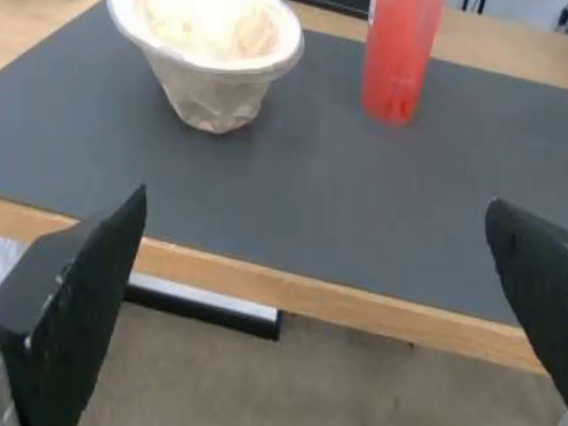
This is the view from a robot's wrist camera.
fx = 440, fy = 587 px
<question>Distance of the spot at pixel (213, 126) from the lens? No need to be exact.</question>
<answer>14 in</answer>
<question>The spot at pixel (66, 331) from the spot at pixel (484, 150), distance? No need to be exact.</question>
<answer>17 in</answer>
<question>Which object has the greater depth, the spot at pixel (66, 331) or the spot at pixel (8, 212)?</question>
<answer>the spot at pixel (8, 212)</answer>
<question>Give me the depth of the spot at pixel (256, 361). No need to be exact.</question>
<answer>48 in</answer>
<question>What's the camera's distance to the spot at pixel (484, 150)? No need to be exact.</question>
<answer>17 in</answer>
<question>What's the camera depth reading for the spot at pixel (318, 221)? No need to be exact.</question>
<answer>13 in</answer>
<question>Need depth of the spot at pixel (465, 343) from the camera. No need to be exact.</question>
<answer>11 in</answer>
